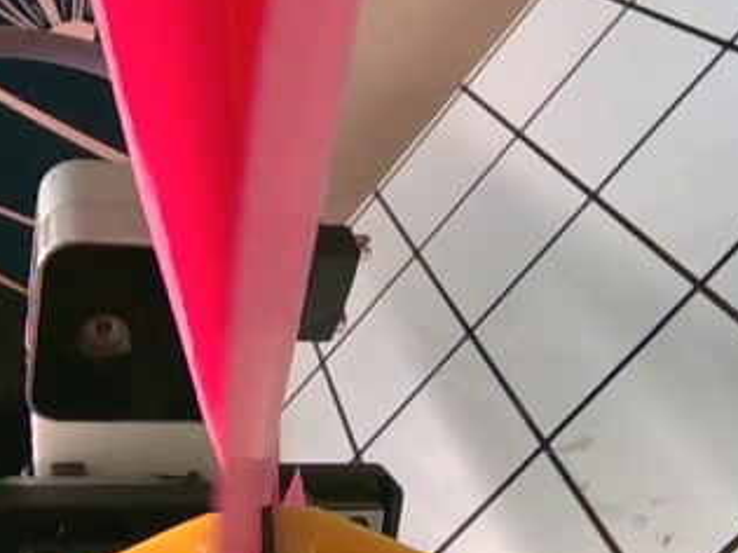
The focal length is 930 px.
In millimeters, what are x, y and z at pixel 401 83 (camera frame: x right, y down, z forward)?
(24, -148, 710)

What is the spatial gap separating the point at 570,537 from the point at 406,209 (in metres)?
0.296

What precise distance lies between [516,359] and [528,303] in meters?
0.034

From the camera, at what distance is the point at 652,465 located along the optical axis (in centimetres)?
40.1

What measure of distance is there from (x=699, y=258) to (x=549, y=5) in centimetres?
27.7

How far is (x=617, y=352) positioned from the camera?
44.6 cm

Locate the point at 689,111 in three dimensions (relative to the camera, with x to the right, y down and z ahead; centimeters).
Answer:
(16.0, -8.4, 48.8)

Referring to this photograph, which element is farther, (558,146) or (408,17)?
(408,17)

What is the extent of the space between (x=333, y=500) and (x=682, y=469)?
0.231m

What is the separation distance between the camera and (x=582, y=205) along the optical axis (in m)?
0.516

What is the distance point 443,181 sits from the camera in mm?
638

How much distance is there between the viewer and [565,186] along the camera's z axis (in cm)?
53.5

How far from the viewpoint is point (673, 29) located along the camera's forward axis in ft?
1.741

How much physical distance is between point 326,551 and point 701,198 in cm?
40.8

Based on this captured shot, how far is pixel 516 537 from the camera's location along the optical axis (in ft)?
1.431

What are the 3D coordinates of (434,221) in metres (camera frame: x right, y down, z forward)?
(0.042, -0.037, 0.623)

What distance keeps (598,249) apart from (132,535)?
0.361 meters

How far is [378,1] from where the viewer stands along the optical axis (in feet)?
2.239

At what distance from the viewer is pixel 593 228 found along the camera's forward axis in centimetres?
49.9
